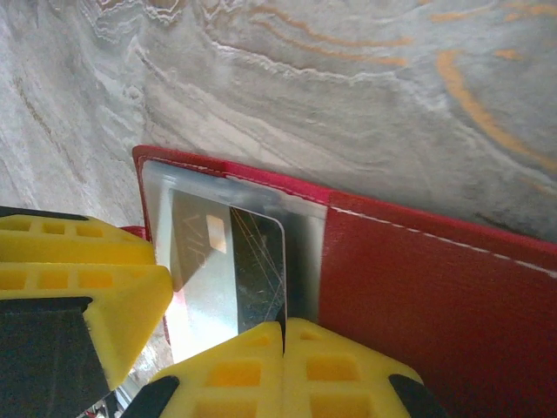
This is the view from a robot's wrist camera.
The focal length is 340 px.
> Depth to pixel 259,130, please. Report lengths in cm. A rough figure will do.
9 centimetres
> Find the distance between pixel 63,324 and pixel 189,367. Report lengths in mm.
54 millimetres
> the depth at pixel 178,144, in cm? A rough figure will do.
12 centimetres
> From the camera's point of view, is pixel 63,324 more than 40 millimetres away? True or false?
true
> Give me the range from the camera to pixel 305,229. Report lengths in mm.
86 millimetres
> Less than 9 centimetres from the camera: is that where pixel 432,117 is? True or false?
true
